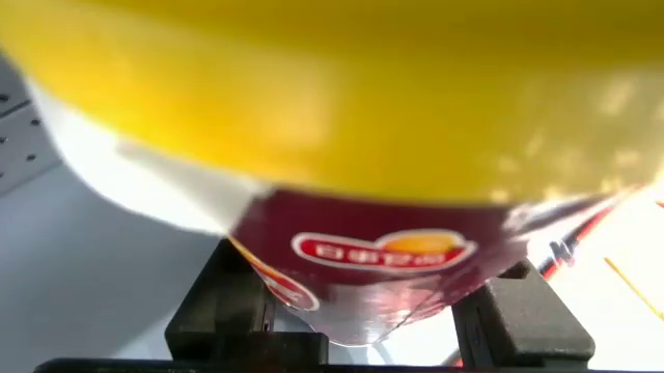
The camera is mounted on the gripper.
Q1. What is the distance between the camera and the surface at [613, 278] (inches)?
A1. 8.0 in

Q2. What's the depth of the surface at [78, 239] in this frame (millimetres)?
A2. 215 mm

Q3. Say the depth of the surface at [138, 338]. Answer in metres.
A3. 0.200 m

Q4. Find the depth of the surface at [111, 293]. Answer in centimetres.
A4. 20.6 cm

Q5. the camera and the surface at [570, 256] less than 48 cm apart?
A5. Yes

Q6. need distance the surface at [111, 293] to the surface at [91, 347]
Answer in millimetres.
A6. 31 mm

